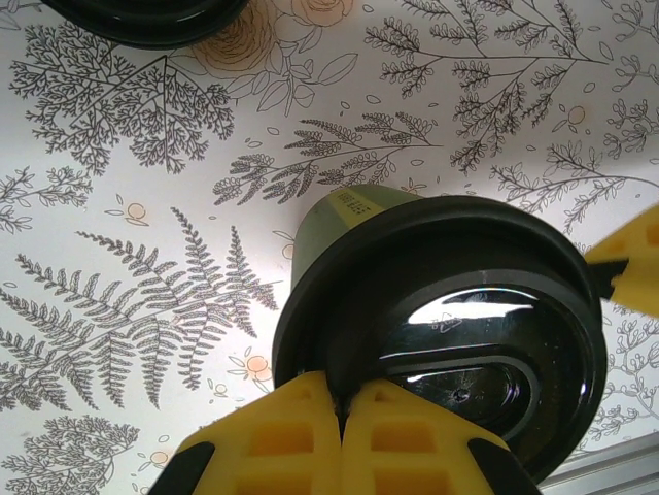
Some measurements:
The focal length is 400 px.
What is the depth value of the black lid at (463, 330)? A rough figure will do.
3 in
closest to cam between point (630, 251) and point (263, 104)?
Point (630, 251)
I need the depth offset of point (305, 92) relative to point (570, 368), please. A rough figure will do.
3 in
